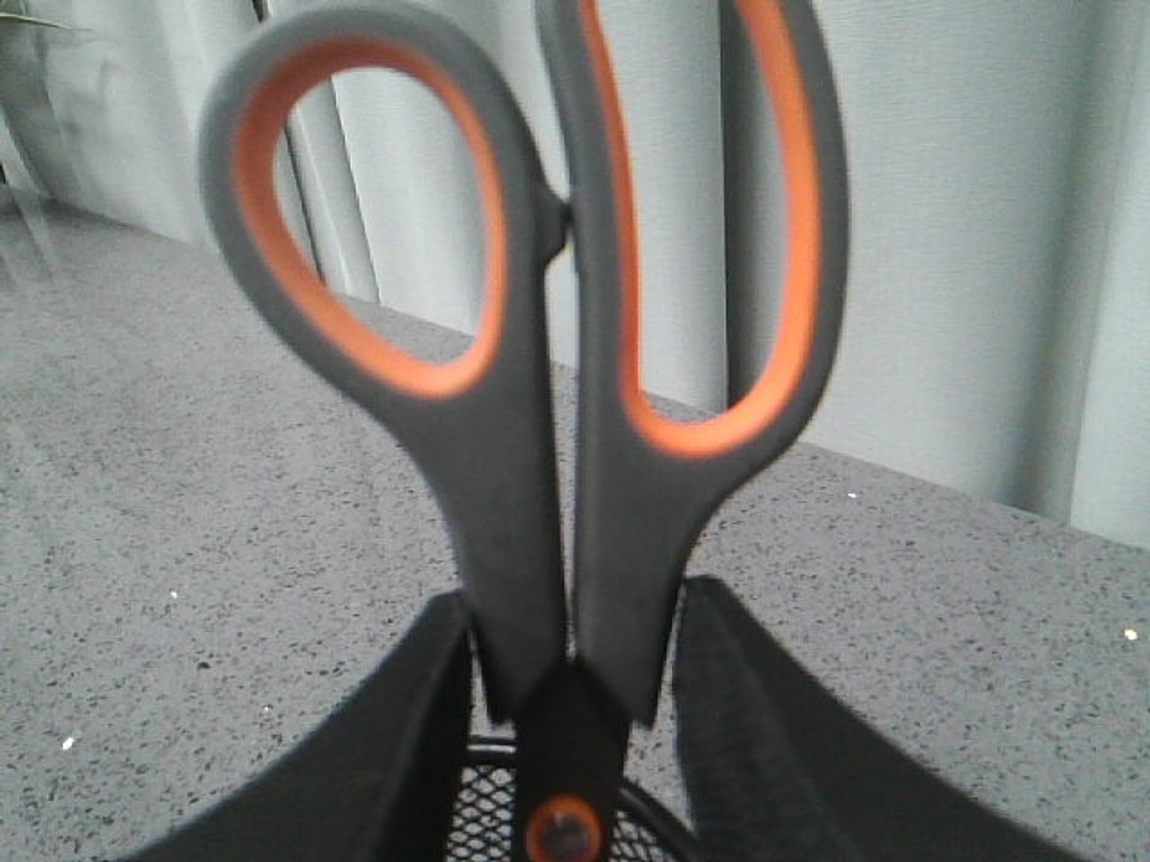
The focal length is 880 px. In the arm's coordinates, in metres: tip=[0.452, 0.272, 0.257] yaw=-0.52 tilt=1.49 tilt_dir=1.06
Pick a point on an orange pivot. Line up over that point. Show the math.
Orange pivot: at (566, 830)
Spot straight below the gripper: (587, 651)
Error right in the picture ≈ -0.004 m
Error up in the picture ≈ -0.015 m
Picture right, in the arm's axes = (cos(yaw), sin(yaw)) = (cos(-0.52), sin(-0.52)) = (0.868, -0.497)
Picture up, in the arm's axes = (-sin(yaw), cos(yaw)) = (0.497, 0.868)
Move = error right · picture right + error up · picture up = -0.004 · (0.868, -0.497) + (-0.015) · (0.497, 0.868) = (-0.011, -0.011) m
New position = tip + move = (0.452, 0.272) + (-0.011, -0.011) = (0.441, 0.261) m
Length of the move = √((-0.011)² + (-0.011)²) = 0.016 m
Lined up to begin with (within 0.02 m)? 0.016 < 0.02, so yes
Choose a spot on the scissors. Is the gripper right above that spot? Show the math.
Scissors: at (541, 412)
Spot straight below the gripper: (587, 651)
Error right in the picture ≈ -0.001 m
Error up in the picture ≈ -0.008 m, ignoring height (the point only appears above the landing spot because of the viewpoint)
Picture right, in the arm's axes = (cos(yaw), sin(yaw)) = (cos(-0.52), sin(-0.52)) = (0.868, -0.497)
Picture up, in the arm's axes = (-sin(yaw), cos(yaw)) = (0.497, 0.868)
Move = error right · picture right + error up · picture up = -0.001 · (0.868, -0.497) + (-0.008) · (0.497, 0.868) = (-0.005, -0.006) m
New position = tip + move = (0.452, 0.272) + (-0.005, -0.006) = (0.447, 0.266) m
Length of the move = √((-0.005)² + (-0.006)²) = 0.008 m
Lined up (within 0.02 m)? 0.008 < 0.02, so yes
